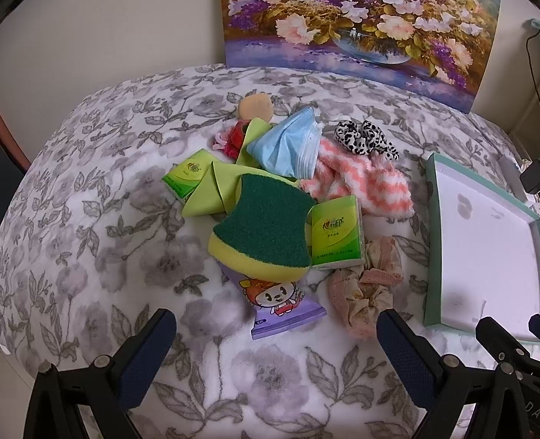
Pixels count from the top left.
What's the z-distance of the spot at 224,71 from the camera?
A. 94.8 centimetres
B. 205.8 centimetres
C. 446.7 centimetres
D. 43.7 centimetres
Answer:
D.
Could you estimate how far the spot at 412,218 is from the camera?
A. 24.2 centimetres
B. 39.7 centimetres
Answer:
A.
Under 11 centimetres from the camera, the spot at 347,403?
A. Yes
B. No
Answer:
B.
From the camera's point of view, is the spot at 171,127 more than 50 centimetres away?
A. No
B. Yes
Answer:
A.
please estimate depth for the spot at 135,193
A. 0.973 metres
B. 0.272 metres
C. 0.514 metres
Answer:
B.
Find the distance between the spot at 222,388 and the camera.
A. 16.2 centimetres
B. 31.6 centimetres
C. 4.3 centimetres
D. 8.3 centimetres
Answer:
A.
